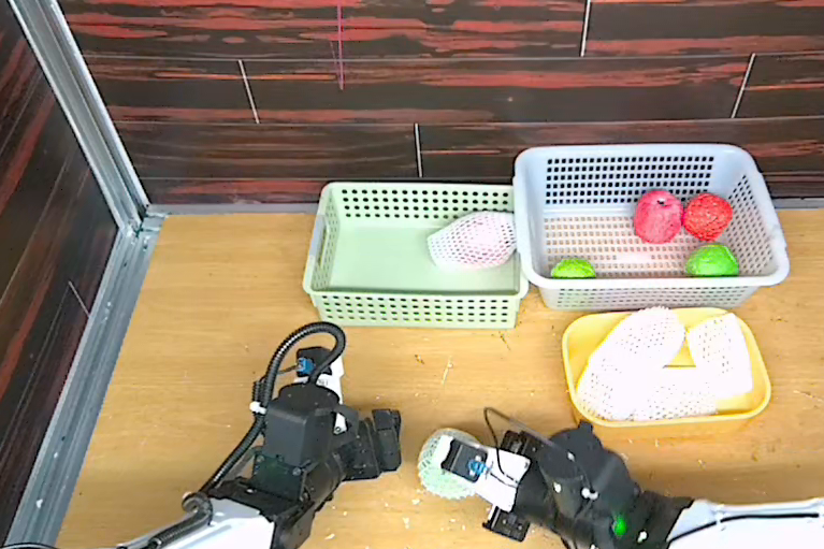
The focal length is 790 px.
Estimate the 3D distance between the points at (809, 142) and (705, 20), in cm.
28.9
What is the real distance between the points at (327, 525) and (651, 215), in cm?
60.4
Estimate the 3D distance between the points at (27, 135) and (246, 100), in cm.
27.5
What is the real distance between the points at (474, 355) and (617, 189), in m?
0.349
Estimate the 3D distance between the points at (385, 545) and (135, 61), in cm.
70.2
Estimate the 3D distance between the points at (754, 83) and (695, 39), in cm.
12.5
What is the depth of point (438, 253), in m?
1.119
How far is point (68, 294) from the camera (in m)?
1.086
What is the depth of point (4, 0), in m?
0.940
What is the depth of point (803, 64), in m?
1.048
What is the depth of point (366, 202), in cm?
116.6
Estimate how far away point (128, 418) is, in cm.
99.7
